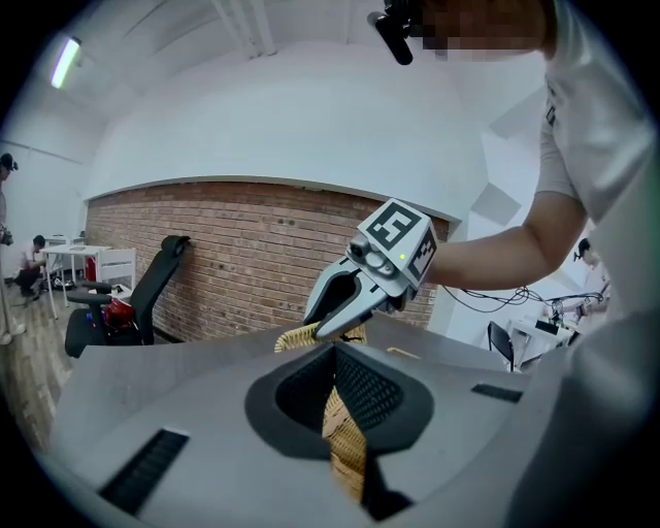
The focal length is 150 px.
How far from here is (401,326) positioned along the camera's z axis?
0.732 meters

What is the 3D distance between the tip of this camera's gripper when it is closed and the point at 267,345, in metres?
0.429

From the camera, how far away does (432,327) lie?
3.145ft

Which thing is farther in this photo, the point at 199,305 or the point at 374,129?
the point at 199,305

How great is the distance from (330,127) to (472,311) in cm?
146.2

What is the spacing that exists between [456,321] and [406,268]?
1.014m

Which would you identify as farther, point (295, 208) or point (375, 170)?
point (295, 208)

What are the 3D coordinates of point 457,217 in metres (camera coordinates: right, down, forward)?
(0.801, -0.306, 0.811)

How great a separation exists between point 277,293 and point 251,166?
2.639 feet

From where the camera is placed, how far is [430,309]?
1001 mm

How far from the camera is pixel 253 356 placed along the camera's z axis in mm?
367

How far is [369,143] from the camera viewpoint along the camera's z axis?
0.769 metres

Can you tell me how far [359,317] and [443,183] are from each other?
1083 mm

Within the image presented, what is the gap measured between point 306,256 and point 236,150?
830mm

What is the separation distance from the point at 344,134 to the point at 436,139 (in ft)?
2.089

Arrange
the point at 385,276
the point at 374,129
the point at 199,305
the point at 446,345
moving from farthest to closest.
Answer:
the point at 199,305
the point at 374,129
the point at 446,345
the point at 385,276

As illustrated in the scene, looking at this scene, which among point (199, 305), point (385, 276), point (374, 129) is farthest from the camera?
point (199, 305)

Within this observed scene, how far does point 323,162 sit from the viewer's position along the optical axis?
0.778m

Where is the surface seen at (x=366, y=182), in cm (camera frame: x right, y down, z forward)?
(19.4, -45.9, 79.0)

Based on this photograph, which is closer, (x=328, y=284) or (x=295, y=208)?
(x=328, y=284)

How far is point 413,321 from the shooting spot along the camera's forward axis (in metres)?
1.007

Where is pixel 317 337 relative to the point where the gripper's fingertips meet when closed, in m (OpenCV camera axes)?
(-0.025, 0.034, 0.067)

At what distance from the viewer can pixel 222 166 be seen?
0.769 m

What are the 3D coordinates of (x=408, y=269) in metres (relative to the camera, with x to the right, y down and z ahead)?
(0.083, 0.005, 0.156)

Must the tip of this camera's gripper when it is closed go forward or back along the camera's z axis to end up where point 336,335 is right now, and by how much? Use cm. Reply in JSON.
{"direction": "forward", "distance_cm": 6.9}

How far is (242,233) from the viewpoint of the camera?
93.4cm

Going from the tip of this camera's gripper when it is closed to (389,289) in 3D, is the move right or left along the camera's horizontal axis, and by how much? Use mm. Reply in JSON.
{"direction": "right", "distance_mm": 59}
